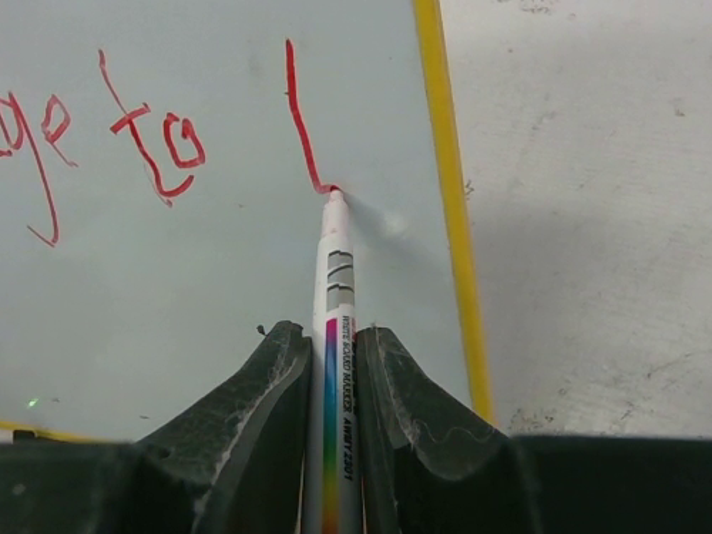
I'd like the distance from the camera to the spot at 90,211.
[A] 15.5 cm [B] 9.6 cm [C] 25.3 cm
C
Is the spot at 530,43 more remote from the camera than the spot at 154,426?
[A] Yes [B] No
A
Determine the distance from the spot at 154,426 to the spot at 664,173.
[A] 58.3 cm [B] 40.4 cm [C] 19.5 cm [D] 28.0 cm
D
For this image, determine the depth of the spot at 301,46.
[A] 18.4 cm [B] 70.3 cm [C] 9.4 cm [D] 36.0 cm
A
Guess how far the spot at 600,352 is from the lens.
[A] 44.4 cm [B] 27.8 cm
B
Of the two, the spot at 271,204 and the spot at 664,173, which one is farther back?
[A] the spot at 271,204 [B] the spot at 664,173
B
